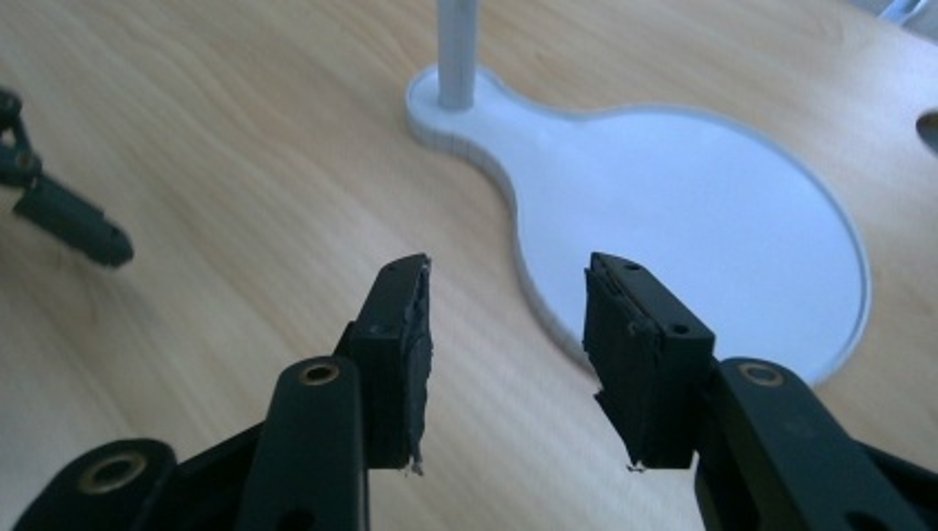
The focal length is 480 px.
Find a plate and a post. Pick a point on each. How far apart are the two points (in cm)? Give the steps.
Plate: pixel (684, 189), depth ≈ 25.1 cm
Post: pixel (461, 51), depth ≈ 24.5 cm
Offset across the image ≈ 13.6 cm
Depth offset = 25.1 - 24.5 = 0.6 cm
Straight-line distance = √(offset across the image² + depth offset²) = √(13.6² + 0.6²) = 13.6 cm
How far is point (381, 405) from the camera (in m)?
0.075
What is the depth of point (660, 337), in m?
0.073
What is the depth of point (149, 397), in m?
0.204
